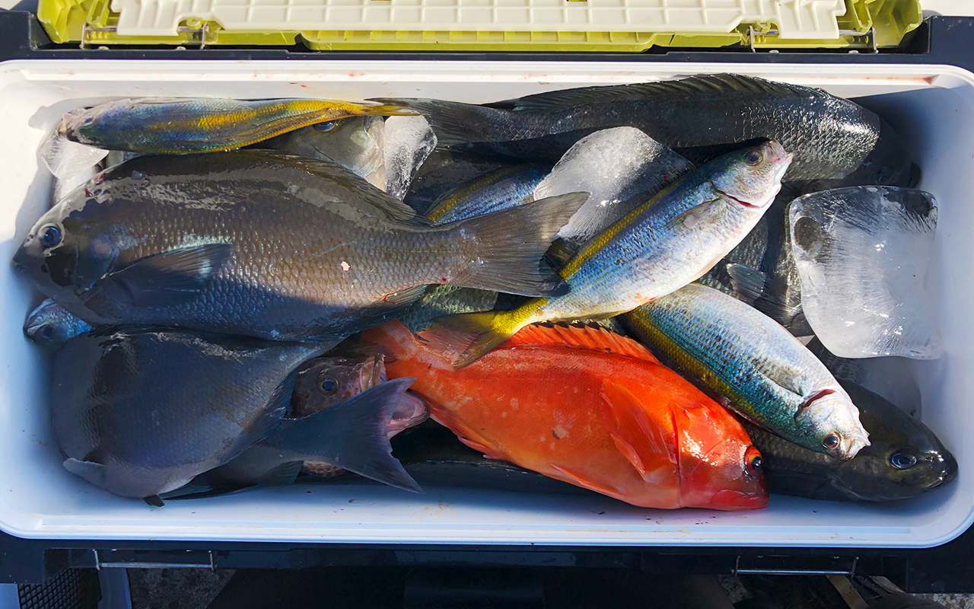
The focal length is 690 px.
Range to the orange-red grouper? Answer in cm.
47.8 cm.
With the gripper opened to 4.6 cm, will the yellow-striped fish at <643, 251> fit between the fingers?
No.
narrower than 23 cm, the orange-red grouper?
Yes.
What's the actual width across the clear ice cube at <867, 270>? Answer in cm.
9.8 cm.
